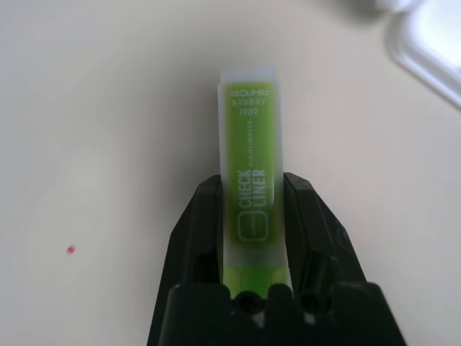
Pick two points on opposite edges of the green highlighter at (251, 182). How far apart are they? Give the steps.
Real size: about 2.3 cm
Opposite edges: (222, 183), (282, 182)
Size in the image = sqrt((282 - 222)^2 + (183 - 182)^2) = 60 px
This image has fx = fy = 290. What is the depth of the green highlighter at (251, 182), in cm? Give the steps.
Distance = focal length * real size / size in the image = 290 * 2.3 / 60 = 11.1 cm
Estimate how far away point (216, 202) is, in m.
0.098
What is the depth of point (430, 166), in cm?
14.9
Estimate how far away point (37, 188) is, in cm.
16.2
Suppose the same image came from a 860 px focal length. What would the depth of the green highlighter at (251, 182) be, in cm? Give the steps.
Distance = focal length * real size / size in the image = 860 * 2.3 / 60 = 33.0 cm
